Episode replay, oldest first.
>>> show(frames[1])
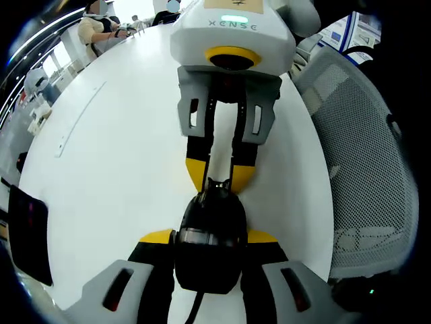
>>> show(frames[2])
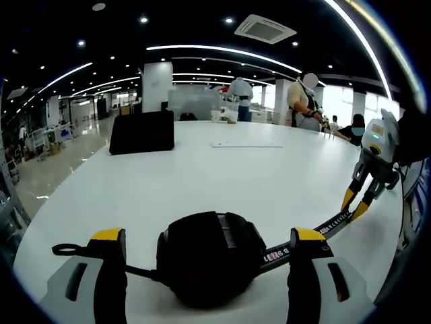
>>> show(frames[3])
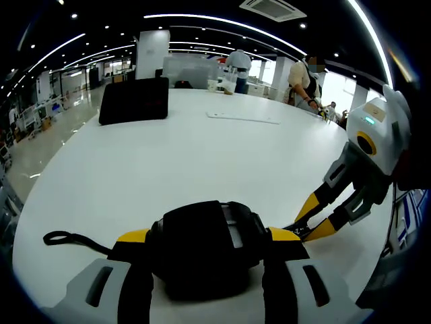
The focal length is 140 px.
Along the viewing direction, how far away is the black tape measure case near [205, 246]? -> The depth is 6.7cm.
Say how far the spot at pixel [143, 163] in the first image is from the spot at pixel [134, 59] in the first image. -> 49.0cm or so.
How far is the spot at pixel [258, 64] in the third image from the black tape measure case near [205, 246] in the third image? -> ~681.9cm
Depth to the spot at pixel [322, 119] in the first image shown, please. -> The spot at pixel [322, 119] in the first image shown sits about 23.0cm away.
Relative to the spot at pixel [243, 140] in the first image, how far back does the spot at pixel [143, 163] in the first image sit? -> by 7.3cm
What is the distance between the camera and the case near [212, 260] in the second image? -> About 6.4cm.
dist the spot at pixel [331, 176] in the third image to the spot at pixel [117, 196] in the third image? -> Close to 28.9cm.
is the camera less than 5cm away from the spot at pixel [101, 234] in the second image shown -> no
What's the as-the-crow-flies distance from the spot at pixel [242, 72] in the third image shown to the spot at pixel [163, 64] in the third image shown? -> My estimate is 166.8cm.
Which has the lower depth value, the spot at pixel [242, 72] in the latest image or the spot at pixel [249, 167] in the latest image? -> That would be the spot at pixel [249, 167] in the latest image.
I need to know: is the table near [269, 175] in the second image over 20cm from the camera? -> yes
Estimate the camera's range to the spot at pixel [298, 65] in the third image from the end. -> 129.4cm, roughly.
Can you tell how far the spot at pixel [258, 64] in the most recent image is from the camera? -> Approximately 485.9cm.
